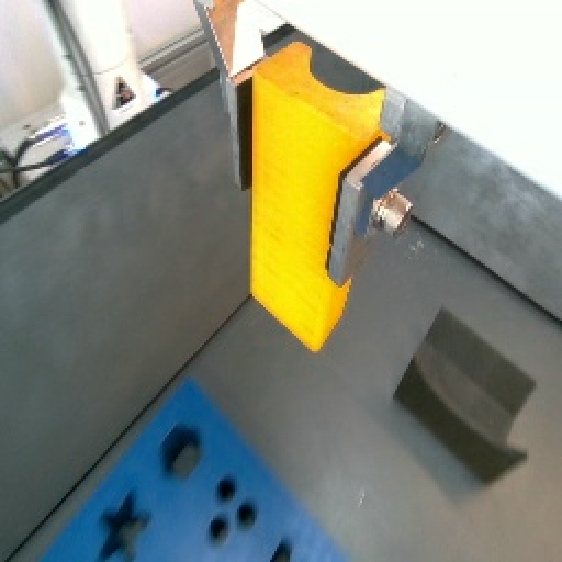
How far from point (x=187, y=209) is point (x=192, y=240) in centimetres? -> 2.9cm
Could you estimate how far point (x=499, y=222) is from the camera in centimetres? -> 50.2cm
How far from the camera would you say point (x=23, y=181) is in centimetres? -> 58.9cm
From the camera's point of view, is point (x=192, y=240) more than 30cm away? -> Yes
